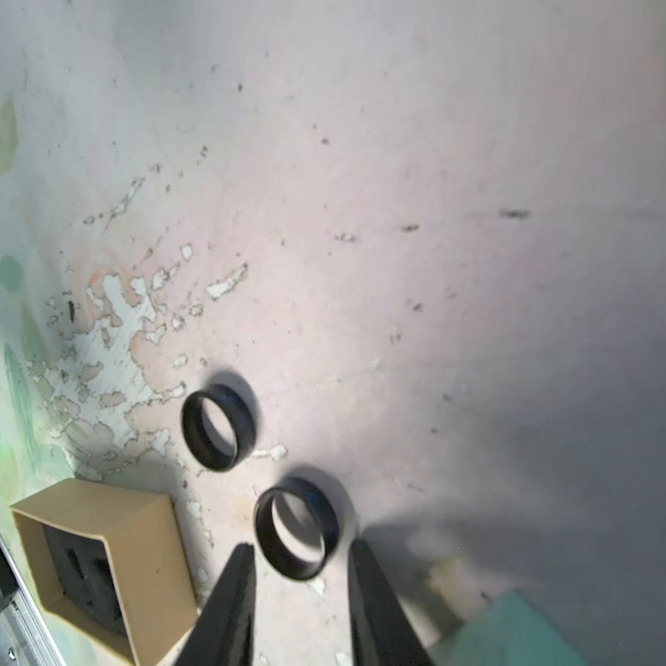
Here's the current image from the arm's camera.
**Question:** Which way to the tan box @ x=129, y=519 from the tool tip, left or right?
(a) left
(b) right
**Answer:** a

